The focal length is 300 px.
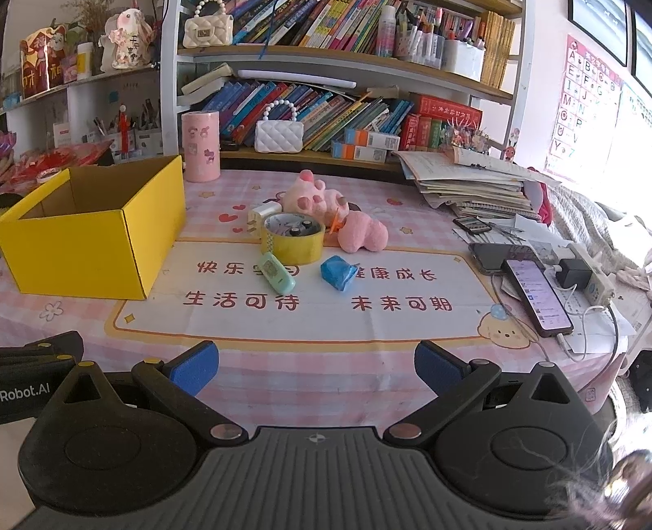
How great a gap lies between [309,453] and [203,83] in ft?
2.840

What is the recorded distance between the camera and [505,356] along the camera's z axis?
0.306 meters

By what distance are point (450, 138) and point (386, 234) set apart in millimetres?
510

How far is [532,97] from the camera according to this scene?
832mm

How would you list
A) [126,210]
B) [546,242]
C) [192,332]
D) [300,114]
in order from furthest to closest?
[300,114]
[546,242]
[192,332]
[126,210]

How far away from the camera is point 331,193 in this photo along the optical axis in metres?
0.486

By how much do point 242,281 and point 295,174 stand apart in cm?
44.7

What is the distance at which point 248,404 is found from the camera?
0.798 feet

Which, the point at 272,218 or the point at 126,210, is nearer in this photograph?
the point at 126,210

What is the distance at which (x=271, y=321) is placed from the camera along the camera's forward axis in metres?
0.328

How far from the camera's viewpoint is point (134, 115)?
33.02 inches

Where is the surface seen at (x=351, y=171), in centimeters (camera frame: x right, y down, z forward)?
(10.0, -26.8, 79.1)

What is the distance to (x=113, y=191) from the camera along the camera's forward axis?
0.444 meters

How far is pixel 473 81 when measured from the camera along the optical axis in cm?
61.4

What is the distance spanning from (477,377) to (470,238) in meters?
0.550

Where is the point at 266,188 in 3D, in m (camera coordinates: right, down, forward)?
(-0.106, -0.181, 0.649)

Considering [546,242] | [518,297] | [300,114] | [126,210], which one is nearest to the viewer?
[126,210]

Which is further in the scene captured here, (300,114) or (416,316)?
(300,114)

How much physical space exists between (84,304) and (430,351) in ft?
1.277

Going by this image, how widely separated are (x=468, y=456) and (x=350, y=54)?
2.637 feet

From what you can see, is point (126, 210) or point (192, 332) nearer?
point (126, 210)

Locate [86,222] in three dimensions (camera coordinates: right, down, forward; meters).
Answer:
(-0.244, -0.051, 0.256)

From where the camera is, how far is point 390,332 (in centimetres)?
33.0
